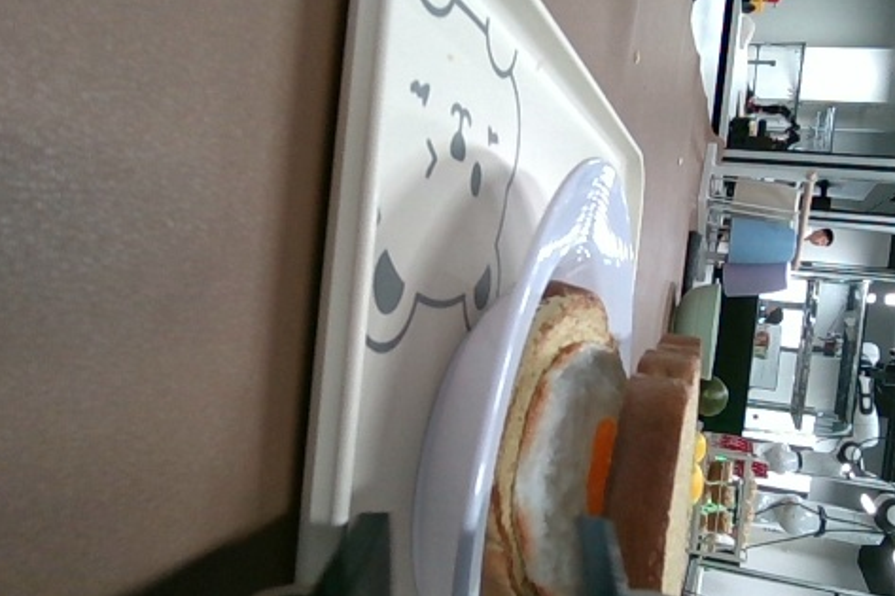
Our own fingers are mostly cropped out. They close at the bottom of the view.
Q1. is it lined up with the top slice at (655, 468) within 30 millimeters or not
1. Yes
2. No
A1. 2.

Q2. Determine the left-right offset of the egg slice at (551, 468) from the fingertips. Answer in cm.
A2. Right by 1.7 centimeters.

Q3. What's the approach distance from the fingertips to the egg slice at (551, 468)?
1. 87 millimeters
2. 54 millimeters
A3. 2.

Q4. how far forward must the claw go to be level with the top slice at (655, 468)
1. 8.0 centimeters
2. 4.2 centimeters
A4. 2.

